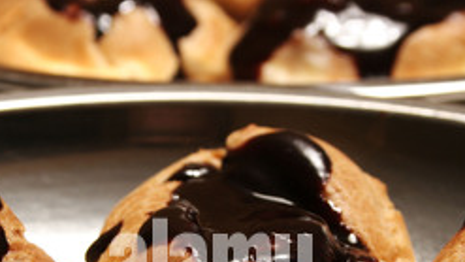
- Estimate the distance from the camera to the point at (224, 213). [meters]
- 0.351 m
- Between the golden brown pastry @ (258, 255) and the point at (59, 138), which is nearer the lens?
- the golden brown pastry @ (258, 255)
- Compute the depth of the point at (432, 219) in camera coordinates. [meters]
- 0.415 m
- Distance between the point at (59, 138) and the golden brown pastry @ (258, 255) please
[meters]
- 0.111 m
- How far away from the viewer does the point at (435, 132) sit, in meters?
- 0.434 m
